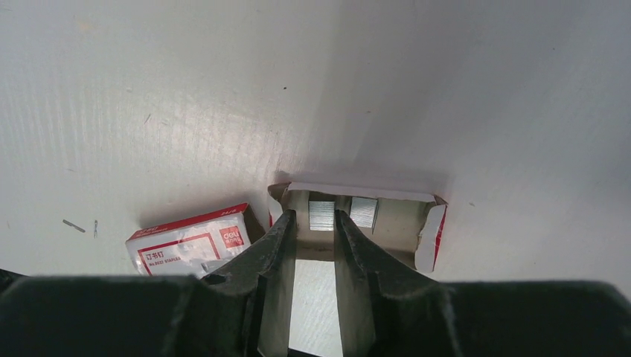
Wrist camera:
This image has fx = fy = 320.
- How far into the scene is the cardboard tray at (402, 223), counting from the camera?
- Maybe 14.6 cm.
- What's the depth to the spot at pixel (62, 236)?
- Roughly 18.0 cm from the viewpoint.
- does the spot at pixel (471, 166) sit further than 19 cm away from the lens
- no
- how far the cardboard tray at (402, 223) from the spot at pixel (145, 180)
- Around 12.6 cm.
- Compute the depth of the spot at pixel (246, 226) in camera coordinates.
- About 14.8 cm.
- dist the spot at pixel (210, 71) to the spot at pixel (62, 236)?
- Just about 13.8 cm.
- Please report the distance between the lens and the spot at pixel (300, 245).
- Around 16.0 cm.
- How far is it from the spot at pixel (471, 166) over to the spot at pixel (30, 88)?
- The distance is about 19.6 cm.
